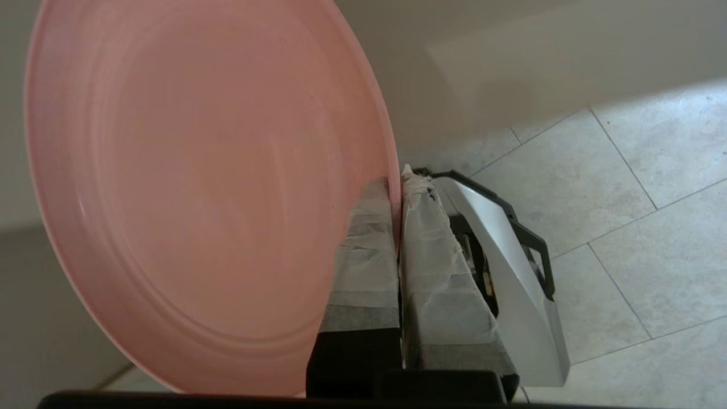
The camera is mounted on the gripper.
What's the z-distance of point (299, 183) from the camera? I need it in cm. Approximately 17.0 centimeters.
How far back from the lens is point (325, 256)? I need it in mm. Approximately 167 millimeters.
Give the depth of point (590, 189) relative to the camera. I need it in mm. Approximately 969 millimeters.
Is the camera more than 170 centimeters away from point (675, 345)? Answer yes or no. No.
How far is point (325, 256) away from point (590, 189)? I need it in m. Approximately 1.016 meters.
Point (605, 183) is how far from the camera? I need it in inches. Approximately 37.6 inches.
